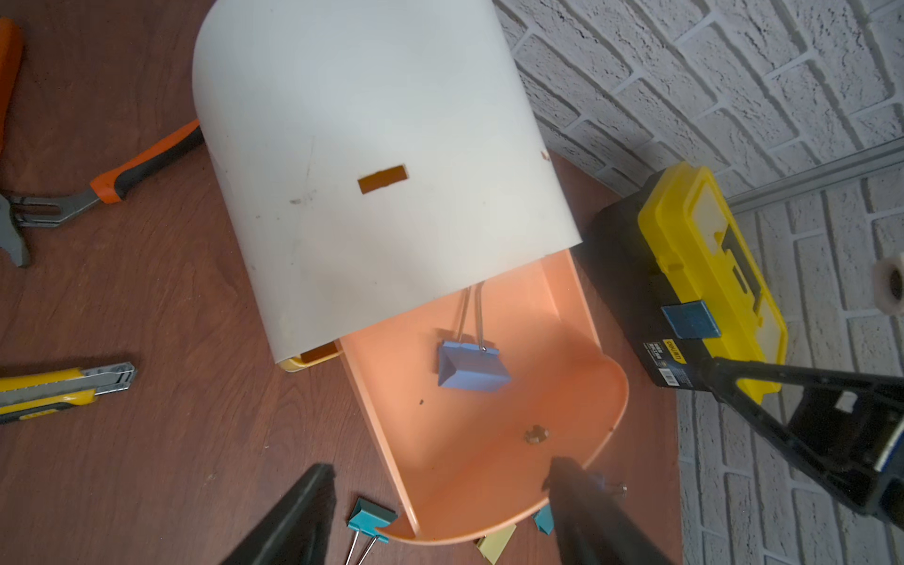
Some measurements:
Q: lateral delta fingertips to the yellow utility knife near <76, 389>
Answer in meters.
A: left 0.286 meters
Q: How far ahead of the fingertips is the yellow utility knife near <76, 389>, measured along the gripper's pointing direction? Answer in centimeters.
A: 12.4 centimeters
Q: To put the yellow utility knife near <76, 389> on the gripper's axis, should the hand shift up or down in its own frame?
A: down
